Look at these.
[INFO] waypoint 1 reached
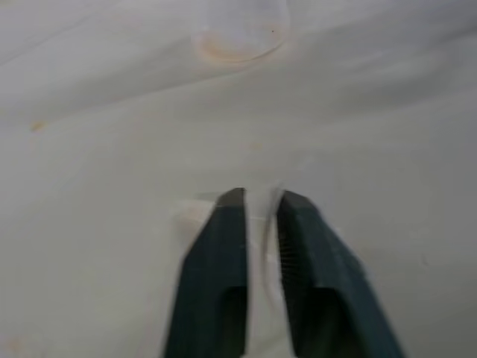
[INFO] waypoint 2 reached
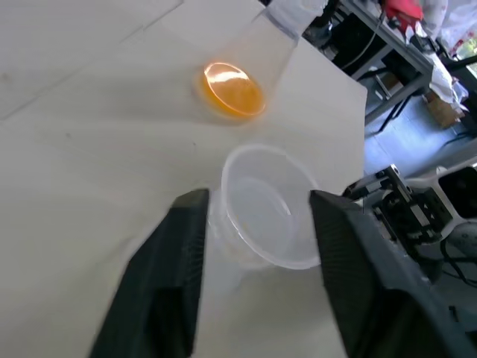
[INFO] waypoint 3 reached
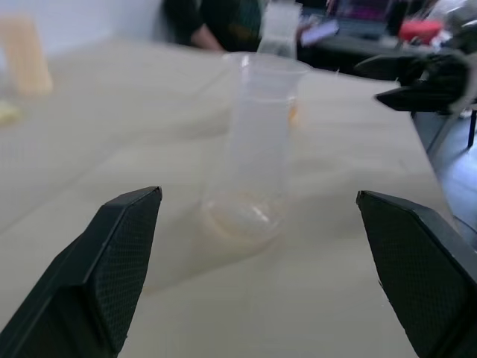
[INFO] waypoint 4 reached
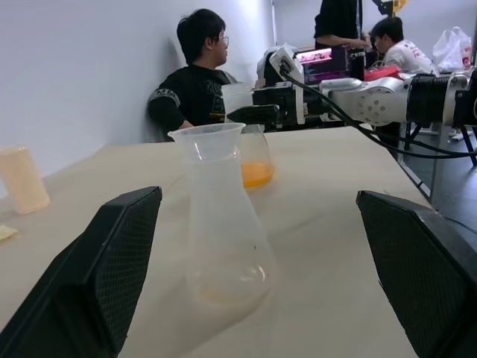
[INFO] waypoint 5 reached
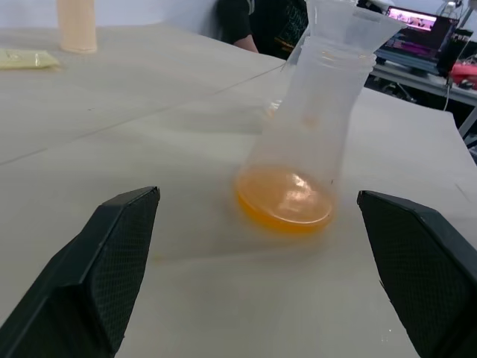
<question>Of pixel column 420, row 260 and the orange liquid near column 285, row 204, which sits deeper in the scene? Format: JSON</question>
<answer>{"value": "orange liquid near column 285, row 204"}</answer>
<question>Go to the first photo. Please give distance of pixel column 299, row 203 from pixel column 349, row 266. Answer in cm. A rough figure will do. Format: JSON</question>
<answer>{"value_cm": 2}</answer>
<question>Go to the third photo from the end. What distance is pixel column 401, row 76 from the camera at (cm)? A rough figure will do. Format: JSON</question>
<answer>{"value_cm": 34}</answer>
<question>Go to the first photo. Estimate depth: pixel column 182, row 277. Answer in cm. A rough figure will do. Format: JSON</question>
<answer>{"value_cm": 6}</answer>
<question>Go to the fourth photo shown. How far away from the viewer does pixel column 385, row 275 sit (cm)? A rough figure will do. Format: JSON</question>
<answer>{"value_cm": 8}</answer>
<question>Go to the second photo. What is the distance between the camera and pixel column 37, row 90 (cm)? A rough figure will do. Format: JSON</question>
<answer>{"value_cm": 26}</answer>
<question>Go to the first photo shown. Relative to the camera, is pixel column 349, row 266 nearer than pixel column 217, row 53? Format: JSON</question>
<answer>{"value": true}</answer>
